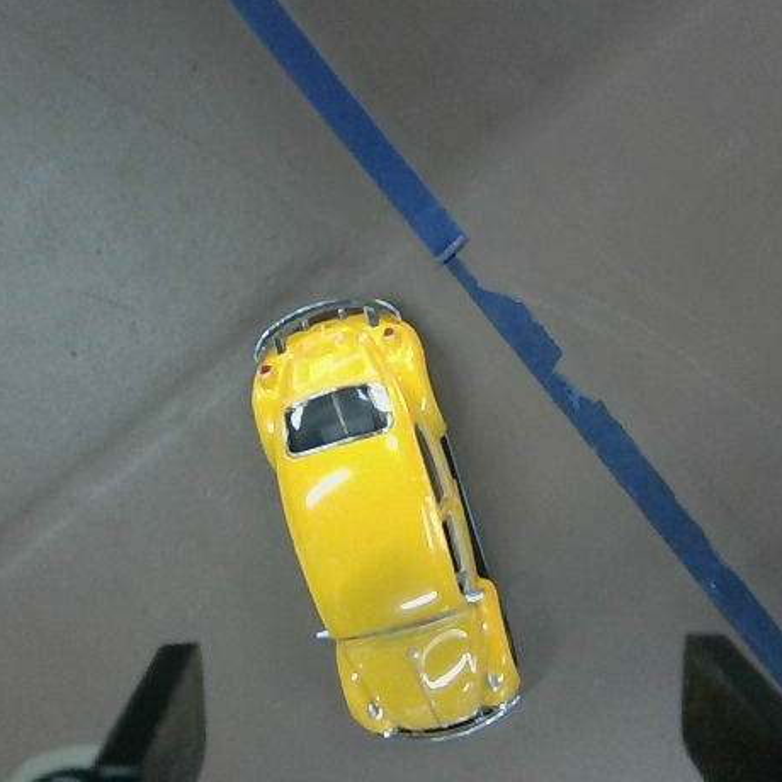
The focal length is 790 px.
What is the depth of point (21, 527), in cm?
24.0
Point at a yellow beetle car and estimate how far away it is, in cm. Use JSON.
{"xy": [347, 412], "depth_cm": 19.3}
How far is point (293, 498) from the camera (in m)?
0.19
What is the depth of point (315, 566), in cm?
19.3
